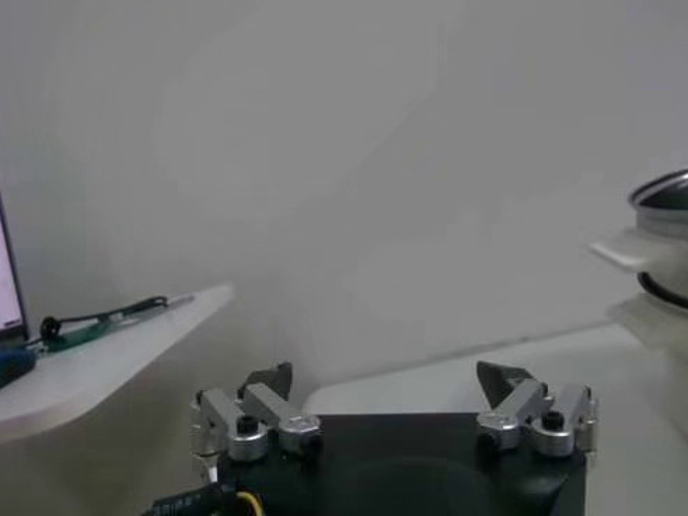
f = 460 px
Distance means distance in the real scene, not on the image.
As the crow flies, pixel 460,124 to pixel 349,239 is 8.9 in.
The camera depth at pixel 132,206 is 28.6 in.
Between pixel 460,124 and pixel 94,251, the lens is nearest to pixel 460,124.
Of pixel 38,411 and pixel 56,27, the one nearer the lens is pixel 38,411.
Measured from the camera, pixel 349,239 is 27.2 in away.
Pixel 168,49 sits 26.4 in from the camera.
